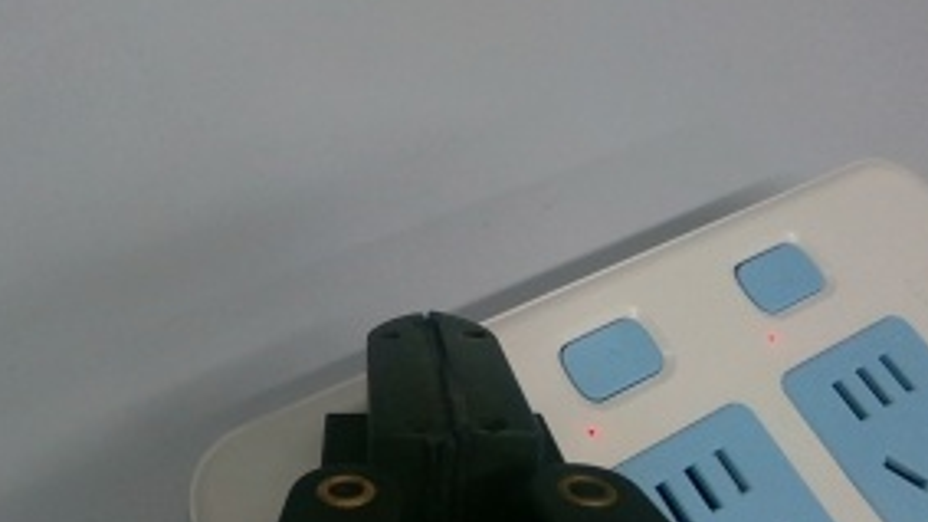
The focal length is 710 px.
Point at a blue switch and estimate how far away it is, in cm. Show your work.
Pixel: (778, 274)
Edges: (766, 250), (792, 303)
Size in pixels = √((792 - 766)² + (303 - 250)²) = 59 px
Actual size ≈ 1.1 cm
Depth = focal length · actual size / size in pixels = 710 · 1.1 / 59 = 13.2 cm
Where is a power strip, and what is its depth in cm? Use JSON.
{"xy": [798, 369], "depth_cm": 12.5}
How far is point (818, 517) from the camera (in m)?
0.113
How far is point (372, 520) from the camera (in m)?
0.068
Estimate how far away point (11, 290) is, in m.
0.146
